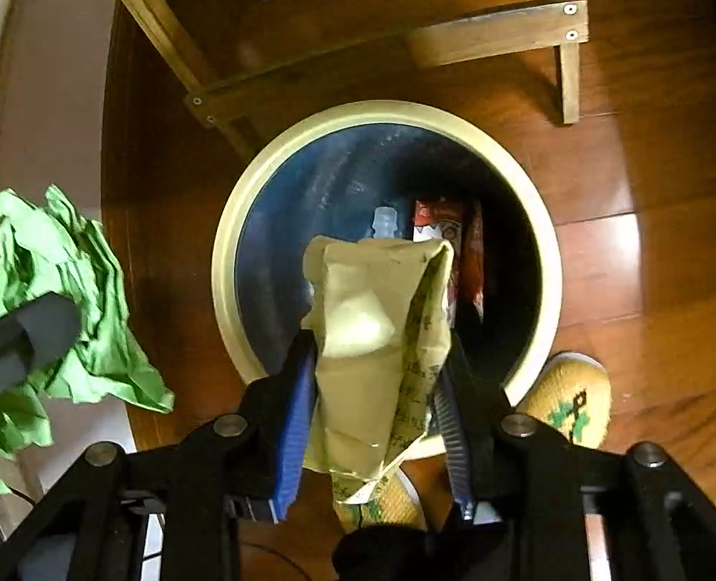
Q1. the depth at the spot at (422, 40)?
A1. 13.4 inches.

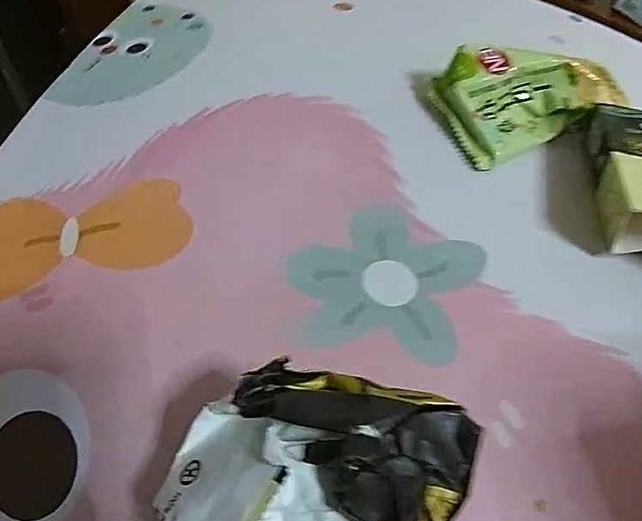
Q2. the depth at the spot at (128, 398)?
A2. 7.2 inches.

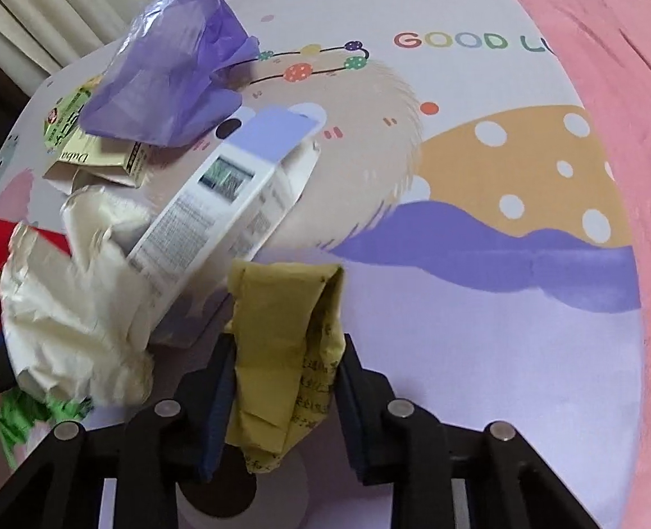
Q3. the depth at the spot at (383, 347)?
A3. 5.4 inches.

